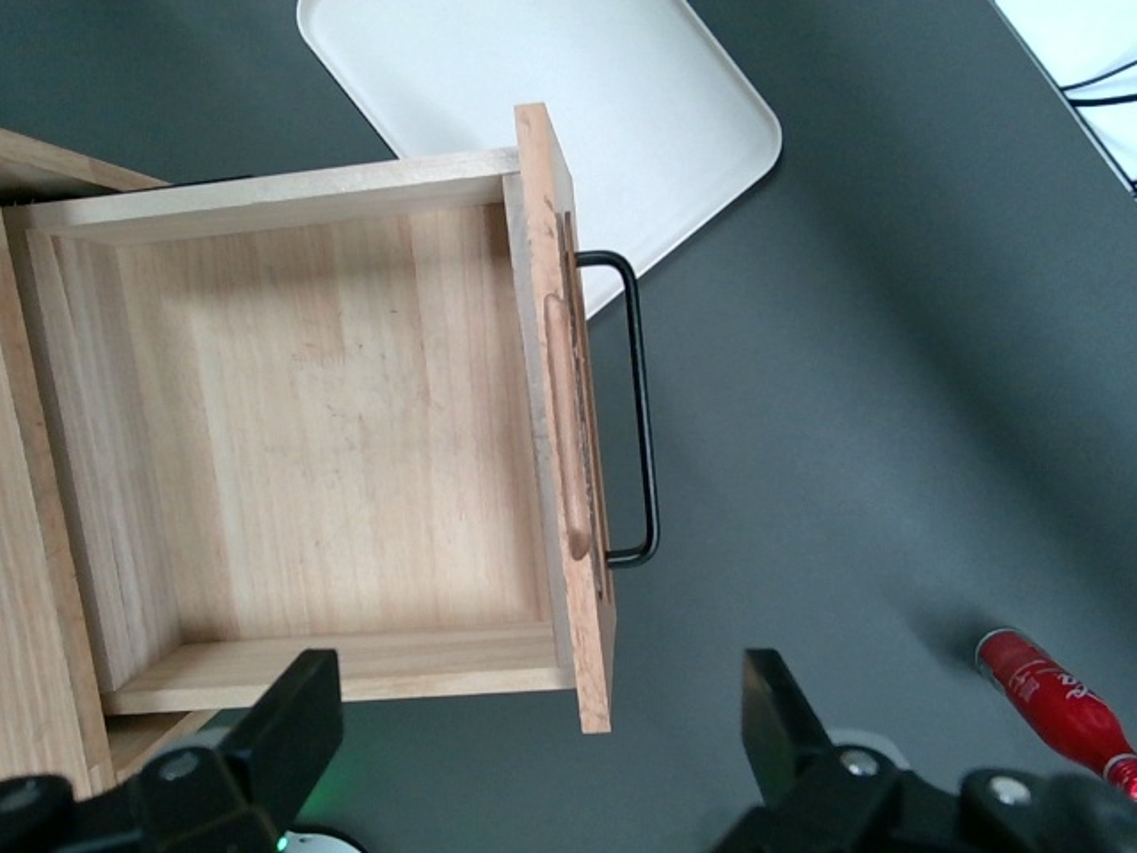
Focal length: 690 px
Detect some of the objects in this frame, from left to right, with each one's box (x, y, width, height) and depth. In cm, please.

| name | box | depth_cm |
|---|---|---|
| wooden drawer cabinet | [0, 130, 210, 666] | 33.9 |
| wooden drawer cabinet | [4, 105, 611, 664] | 43.1 |
| white tray | [297, 0, 485, 274] | 58.0 |
| red bottle | [975, 627, 162, 173] | 48.5 |

